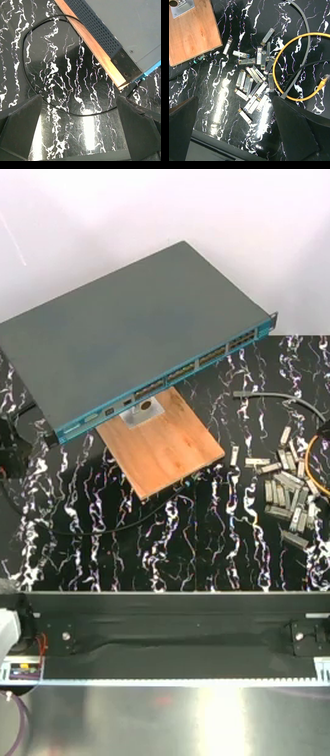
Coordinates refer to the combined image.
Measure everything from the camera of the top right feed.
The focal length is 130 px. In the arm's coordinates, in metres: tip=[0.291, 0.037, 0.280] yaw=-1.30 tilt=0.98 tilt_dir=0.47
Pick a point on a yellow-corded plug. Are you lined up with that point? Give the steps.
Yellow-corded plug: at (324, 81)
Where the gripper would land, going straight down: (261, 94)
Offset right in the picture ≈ 0.167 m
Offset up in the picture ≈ 0.034 m
Picture right, in the arm's axes = (cos(yaw), sin(yaw)) = (cos(-1.30), sin(-1.30)) = (0.267, -0.964)
Picture up, in the arm's axes = (-sin(yaw), cos(yaw)) = (0.964, 0.267)
Move = offset right * picture right + offset up * picture up = 0.167 * (0.267, -0.964) + 0.034 * (0.964, 0.267) = (0.077, -0.152) m
Target = tip + move = (0.291, 0.037) + (0.077, -0.152) = (0.368, -0.115) m
Distance to move = sqrt(0.077^2 + (-0.152)^2) = 0.170 m
Lined up (within 0.02 m)? 0.170 >= 0.02, so no
